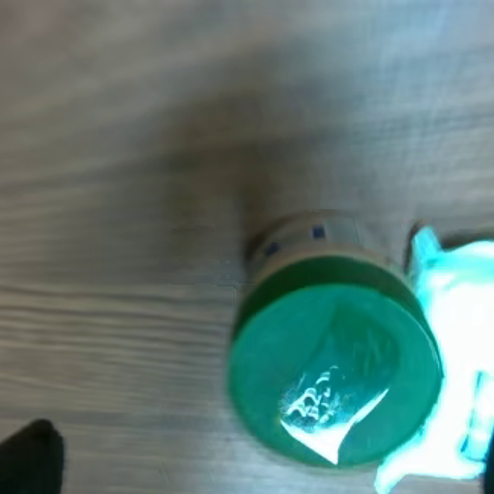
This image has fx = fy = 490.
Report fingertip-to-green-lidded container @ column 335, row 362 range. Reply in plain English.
approx 5.1 centimetres
